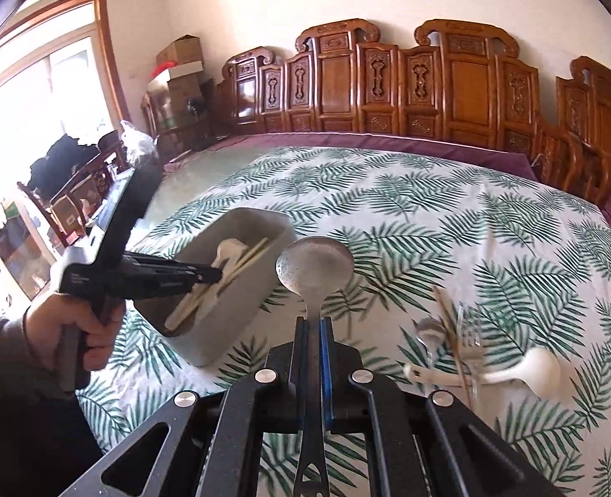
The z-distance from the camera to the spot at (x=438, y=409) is two inches.
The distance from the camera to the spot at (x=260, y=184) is twenty-three inches.
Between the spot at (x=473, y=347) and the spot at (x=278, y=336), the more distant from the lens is the spot at (x=278, y=336).
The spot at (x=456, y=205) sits fifteen inches from the camera.
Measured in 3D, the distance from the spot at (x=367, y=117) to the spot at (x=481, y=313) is forty-nine inches.
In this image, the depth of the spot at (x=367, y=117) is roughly forty-seven inches.
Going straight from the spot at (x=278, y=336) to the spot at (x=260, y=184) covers sixteen inches.
